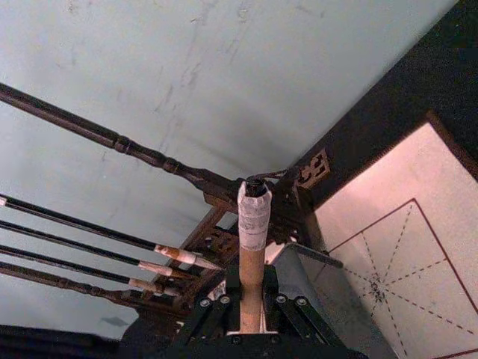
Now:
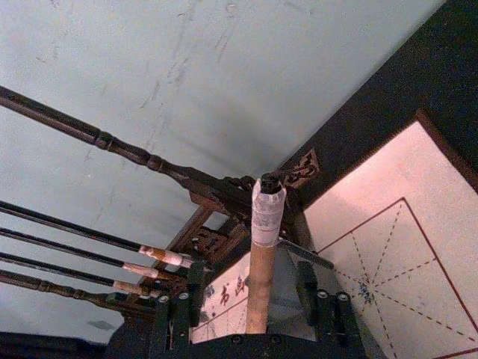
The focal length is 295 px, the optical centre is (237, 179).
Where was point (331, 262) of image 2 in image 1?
[341, 261]
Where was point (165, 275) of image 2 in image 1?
[179, 273]
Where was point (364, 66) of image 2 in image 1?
[375, 67]
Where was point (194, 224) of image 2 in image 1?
[207, 223]
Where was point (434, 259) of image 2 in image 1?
[444, 259]
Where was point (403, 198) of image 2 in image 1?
[414, 199]
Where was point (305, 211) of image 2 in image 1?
[316, 211]
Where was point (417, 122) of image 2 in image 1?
[428, 123]
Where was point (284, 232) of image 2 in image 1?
[295, 231]
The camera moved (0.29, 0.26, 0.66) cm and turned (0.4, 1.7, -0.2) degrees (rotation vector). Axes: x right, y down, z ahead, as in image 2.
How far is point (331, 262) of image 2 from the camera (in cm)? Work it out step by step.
Match in image 1: (341, 261)
Lens distortion: small
Without the rotation = (341, 261) rotated by (-0.4, -1.7, 0.2) degrees = (331, 263)
Disparity in y = 263 - 262 = 1 px, too small to triangulate
Depth: about 25.2 cm
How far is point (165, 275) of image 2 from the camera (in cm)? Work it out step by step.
Match in image 1: (179, 273)
Lens distortion: small
Without the rotation = (179, 273) rotated by (-0.4, -1.7, 0.2) degrees = (169, 276)
Disparity in x = 169 - 165 = 4 px, too small to triangulate
Depth: about 33.3 cm
